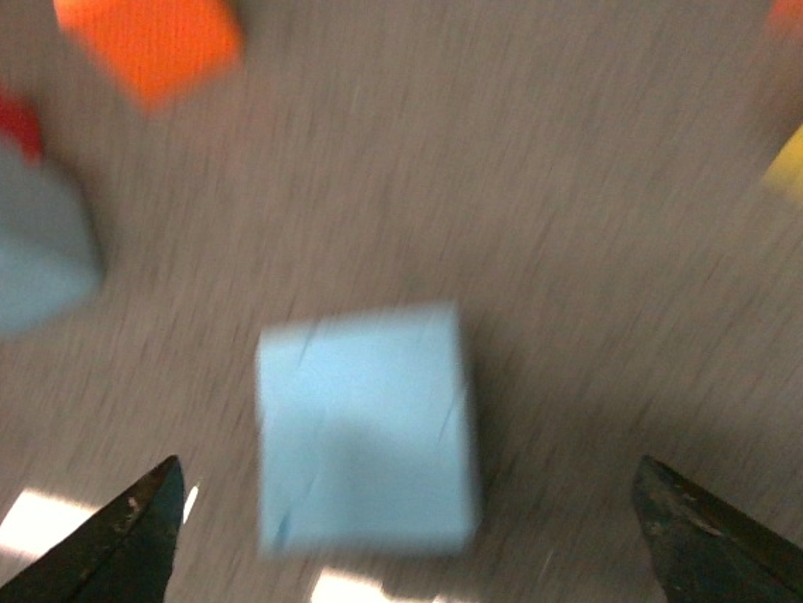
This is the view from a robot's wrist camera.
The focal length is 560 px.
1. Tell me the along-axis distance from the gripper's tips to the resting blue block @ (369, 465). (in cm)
Still 2.4cm.
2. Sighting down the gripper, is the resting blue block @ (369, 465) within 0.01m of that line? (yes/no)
No.
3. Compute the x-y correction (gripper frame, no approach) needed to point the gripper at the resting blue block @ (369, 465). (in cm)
Move 0.4cm to the left and 2.0cm down.
